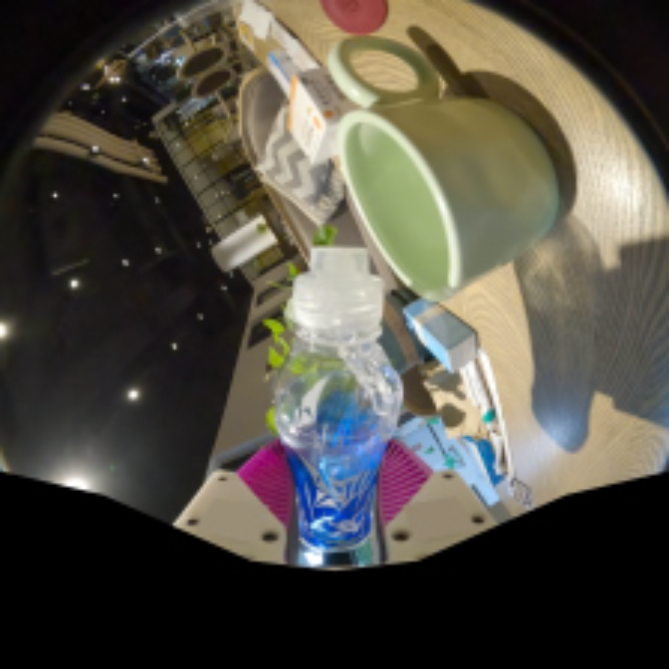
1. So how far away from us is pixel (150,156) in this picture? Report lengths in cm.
The depth is 377.0 cm.
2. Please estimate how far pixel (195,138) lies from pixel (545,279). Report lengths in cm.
Just about 727.1 cm.
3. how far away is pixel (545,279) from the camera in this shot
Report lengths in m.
That's 0.119 m.
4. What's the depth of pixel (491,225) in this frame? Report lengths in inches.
I'd estimate 3.1 in.
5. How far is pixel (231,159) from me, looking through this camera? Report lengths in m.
Maybe 4.733 m.
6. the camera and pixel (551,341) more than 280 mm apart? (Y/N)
N
